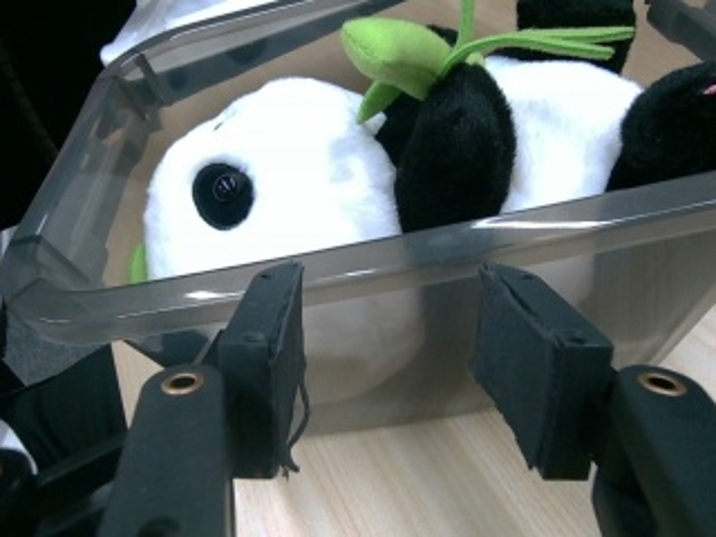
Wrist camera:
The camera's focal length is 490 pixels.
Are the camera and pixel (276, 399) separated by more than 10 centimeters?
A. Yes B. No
B

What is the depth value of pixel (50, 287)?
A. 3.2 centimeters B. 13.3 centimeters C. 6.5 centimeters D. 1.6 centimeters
B

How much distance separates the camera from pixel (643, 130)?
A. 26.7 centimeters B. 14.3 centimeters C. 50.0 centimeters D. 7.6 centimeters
B

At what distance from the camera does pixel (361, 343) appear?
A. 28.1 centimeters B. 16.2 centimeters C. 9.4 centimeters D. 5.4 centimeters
B

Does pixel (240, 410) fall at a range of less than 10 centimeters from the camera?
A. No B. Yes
B

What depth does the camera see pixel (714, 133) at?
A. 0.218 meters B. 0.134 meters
B

